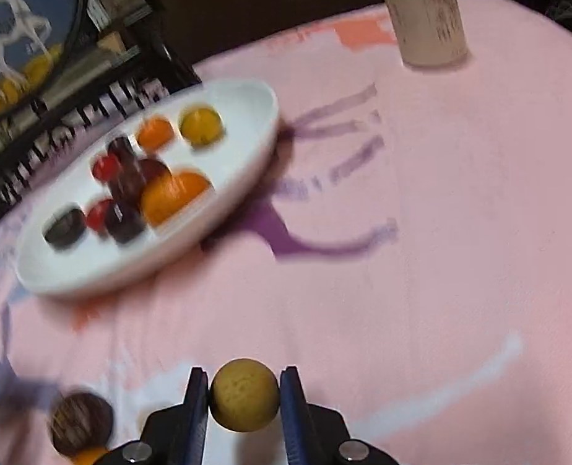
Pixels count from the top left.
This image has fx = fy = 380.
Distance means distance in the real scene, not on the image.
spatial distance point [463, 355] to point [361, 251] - 7.3 cm.
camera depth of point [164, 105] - 37.7 cm.
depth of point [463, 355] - 13.1 cm.
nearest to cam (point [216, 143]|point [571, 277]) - Point [571, 277].
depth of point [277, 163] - 26.5 cm.
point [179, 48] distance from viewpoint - 105.3 cm.
